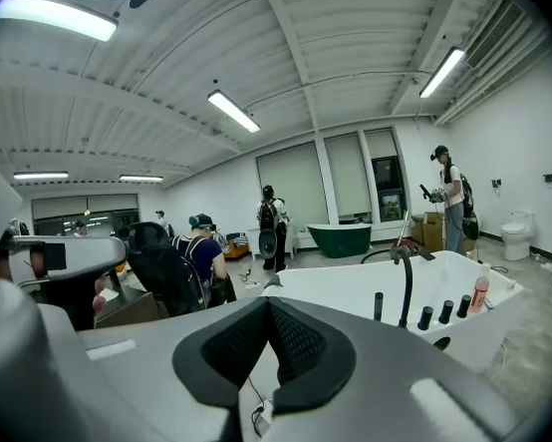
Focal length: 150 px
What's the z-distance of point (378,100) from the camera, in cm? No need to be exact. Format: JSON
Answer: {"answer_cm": 209}
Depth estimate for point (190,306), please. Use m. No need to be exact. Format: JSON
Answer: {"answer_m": 0.81}
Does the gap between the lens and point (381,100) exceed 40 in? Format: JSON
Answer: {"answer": true}
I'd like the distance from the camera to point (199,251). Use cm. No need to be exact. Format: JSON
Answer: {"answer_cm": 100}
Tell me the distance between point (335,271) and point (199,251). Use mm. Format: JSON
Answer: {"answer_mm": 1004}
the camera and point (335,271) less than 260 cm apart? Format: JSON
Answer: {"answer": true}
